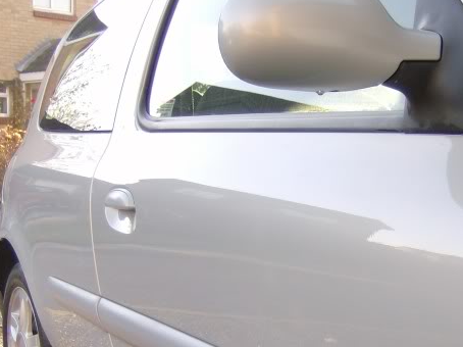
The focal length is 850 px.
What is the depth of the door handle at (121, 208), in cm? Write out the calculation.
Endpoints: (119, 187), (119, 232)
Actual span: about 10.0 cm
Span in the image = 232 - 187 = 45 px
Distance from the camera = focal length * actual span / span in the image = 850 * 10.0 / 45 = 188.9 cm
